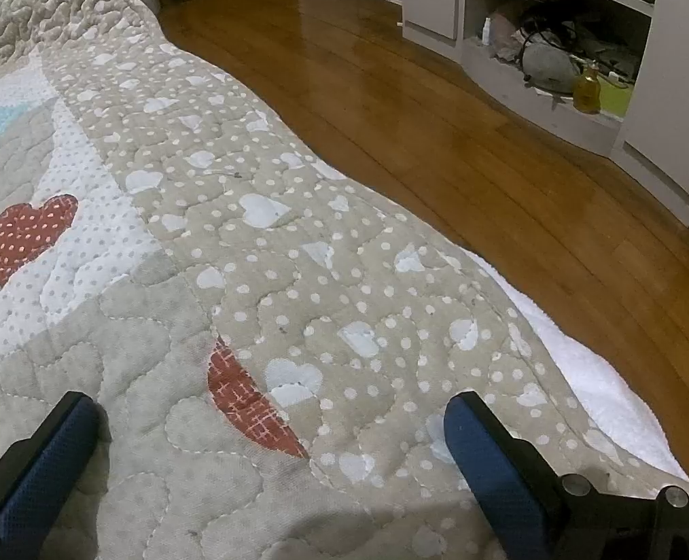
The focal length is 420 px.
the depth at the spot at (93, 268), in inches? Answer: 4.6 in from the camera.
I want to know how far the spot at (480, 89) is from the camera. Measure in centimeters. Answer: 116.0 cm, roughly.
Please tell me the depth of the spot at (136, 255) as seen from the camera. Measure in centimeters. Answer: Approximately 12.2 cm.
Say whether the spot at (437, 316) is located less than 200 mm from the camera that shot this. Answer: yes
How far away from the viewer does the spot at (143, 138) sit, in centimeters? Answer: Depth: 16.2 cm.
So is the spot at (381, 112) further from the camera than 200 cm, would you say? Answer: no
